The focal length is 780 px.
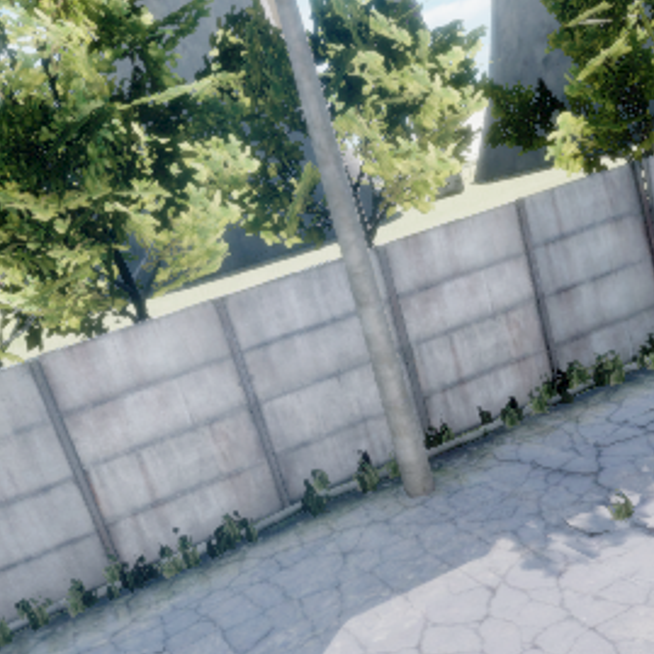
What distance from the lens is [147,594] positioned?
37.2 feet

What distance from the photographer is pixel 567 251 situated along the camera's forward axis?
15.0 meters

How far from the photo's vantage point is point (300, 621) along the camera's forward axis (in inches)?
366

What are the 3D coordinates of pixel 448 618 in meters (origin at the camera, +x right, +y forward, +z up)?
(1.38, 8.43, -3.33)

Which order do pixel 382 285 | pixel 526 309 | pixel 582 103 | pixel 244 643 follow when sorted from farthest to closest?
pixel 582 103
pixel 526 309
pixel 382 285
pixel 244 643

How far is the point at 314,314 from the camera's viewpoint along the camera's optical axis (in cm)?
1306

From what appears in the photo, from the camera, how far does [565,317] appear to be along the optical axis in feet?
49.1

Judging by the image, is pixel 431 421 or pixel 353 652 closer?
pixel 353 652

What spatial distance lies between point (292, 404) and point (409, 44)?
972cm

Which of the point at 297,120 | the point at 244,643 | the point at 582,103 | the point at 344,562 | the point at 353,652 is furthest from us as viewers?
the point at 582,103

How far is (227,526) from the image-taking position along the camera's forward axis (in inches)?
484

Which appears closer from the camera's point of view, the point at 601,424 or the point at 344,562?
the point at 344,562

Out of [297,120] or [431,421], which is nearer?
[431,421]

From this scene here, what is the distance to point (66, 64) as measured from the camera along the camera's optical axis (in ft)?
49.3

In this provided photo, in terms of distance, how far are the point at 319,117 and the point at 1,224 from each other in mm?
5013

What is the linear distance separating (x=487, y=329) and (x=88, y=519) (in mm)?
7635

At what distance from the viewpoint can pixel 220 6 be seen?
262ft

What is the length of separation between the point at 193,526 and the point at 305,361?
3.30 m

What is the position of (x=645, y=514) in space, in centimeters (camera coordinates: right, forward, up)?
(401, 946, -239)

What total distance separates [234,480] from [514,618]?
591 centimetres

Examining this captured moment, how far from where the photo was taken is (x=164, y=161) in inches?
547

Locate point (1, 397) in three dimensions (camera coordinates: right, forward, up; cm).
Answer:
(-471, 1136, -109)

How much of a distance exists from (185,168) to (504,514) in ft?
25.7
